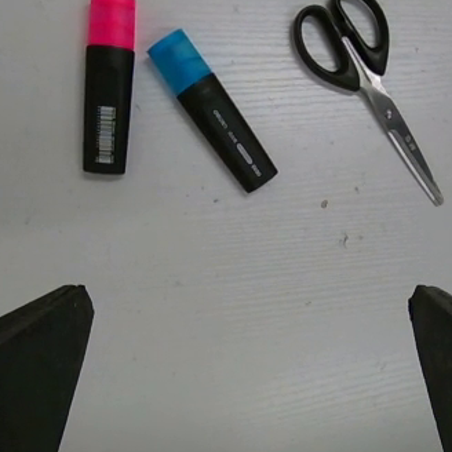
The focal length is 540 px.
Question: Along the camera's left-right direction, which way would the blue-capped highlighter @ (x=192, y=81) have to move to get farther from the pink-capped highlighter @ (x=112, y=10): right or left?
A. right
B. left
Answer: A.

Question: Sorting the pink-capped highlighter @ (x=112, y=10) and the blue-capped highlighter @ (x=192, y=81) by pixel row counted from the top, smallest first, which ends up first in the list: the blue-capped highlighter @ (x=192, y=81) or the pink-capped highlighter @ (x=112, y=10)?
A. the blue-capped highlighter
B. the pink-capped highlighter
Answer: B.

Question: Knock the blue-capped highlighter @ (x=192, y=81) into the pink-capped highlighter @ (x=112, y=10): which way does the pink-capped highlighter @ (x=112, y=10) go on camera, left or right?
A. left
B. right
Answer: A.

